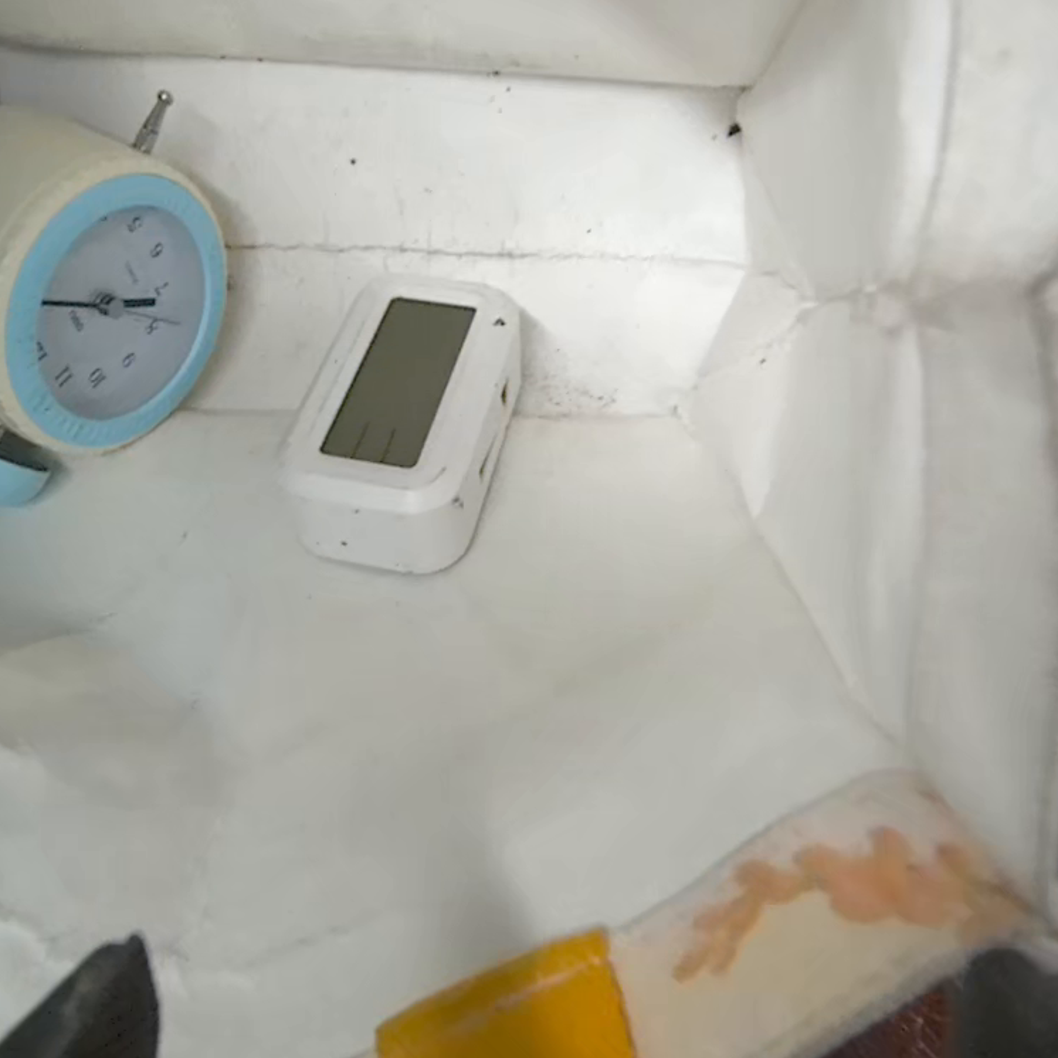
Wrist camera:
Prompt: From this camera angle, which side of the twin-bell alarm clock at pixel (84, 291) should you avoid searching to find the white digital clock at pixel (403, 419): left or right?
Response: left

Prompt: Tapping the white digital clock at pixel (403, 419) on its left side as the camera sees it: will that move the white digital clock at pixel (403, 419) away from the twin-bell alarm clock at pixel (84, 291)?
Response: yes

